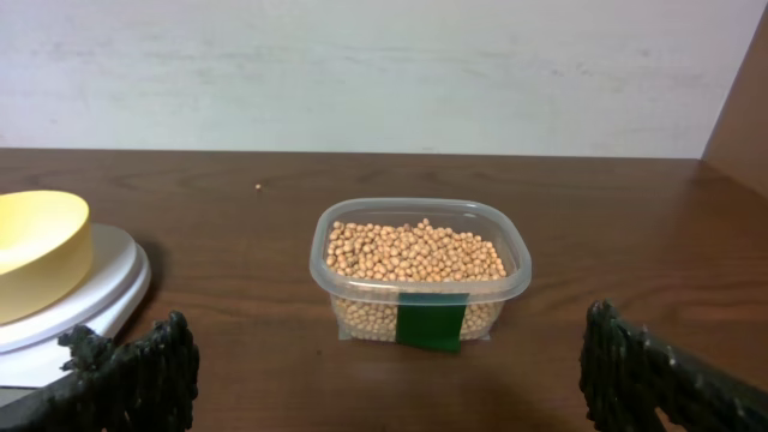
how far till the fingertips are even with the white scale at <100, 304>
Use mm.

154 millimetres

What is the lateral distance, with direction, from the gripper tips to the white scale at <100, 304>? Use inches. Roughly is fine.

left by 8 inches

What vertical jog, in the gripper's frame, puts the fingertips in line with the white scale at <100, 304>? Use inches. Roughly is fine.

down by 4 inches

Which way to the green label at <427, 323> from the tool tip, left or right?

right

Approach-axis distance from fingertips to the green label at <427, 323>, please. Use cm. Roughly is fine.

14 centimetres

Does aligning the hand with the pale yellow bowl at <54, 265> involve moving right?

no

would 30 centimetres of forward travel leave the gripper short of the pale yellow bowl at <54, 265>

no

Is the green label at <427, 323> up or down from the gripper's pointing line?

down

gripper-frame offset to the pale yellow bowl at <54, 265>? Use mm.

left by 217 millimetres, down by 66 millimetres and forward by 145 millimetres

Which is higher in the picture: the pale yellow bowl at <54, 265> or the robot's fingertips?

the pale yellow bowl at <54, 265>

